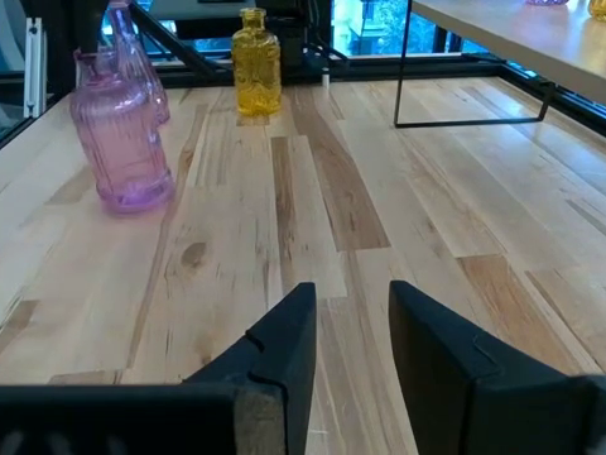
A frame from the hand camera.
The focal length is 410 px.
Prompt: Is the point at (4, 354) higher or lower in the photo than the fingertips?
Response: In the photo, the point at (4, 354) appears lower than the fingertips.

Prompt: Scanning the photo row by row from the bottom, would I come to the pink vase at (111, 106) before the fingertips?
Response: No.

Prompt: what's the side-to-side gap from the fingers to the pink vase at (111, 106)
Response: The sideways correction needed to align the end effector with the pink vase at (111, 106) is 0.164 meters to the left.

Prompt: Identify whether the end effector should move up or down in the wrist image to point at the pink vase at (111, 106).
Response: In the wrist camera frame, the gripper points at the pink vase at (111, 106) by going up.

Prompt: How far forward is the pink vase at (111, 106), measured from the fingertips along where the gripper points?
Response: Moving straight along its axis, the tool tip reaches the level of the pink vase at (111, 106) after 0.224 meters.

